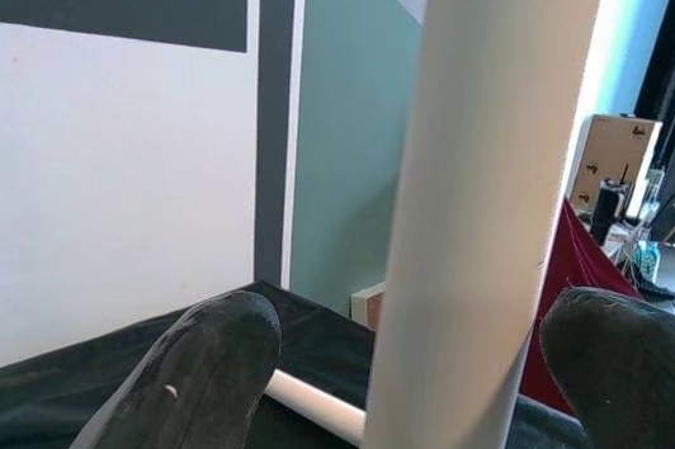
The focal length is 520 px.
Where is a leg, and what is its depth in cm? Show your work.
Pixel: (466, 305)
Edges: (386, 278), (537, 301)
Apparent span = sqrt((537 - 386)^2 + (301 - 278)^2) = 153 px
Real span ≈ 2.7 cm
Depth = focal length * real span / apparent span = 520 * 2.7 / 153 = 9.2 cm
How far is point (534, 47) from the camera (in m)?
0.078
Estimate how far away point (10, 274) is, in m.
0.612
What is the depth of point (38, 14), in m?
0.554
